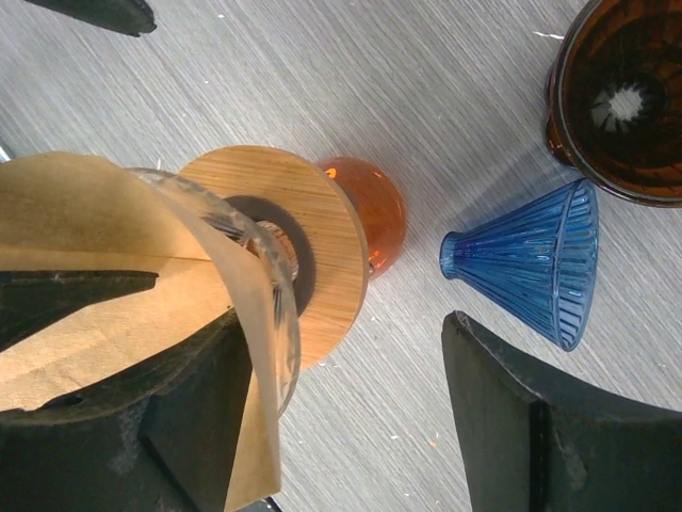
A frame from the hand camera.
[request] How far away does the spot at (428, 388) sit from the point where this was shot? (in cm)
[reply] about 33.5 cm
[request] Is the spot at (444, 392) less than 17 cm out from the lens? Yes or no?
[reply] no
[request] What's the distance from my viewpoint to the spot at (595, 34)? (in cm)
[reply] about 21.0 cm
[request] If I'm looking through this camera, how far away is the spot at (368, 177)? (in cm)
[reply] about 30.4 cm
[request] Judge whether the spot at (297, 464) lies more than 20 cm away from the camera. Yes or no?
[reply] yes
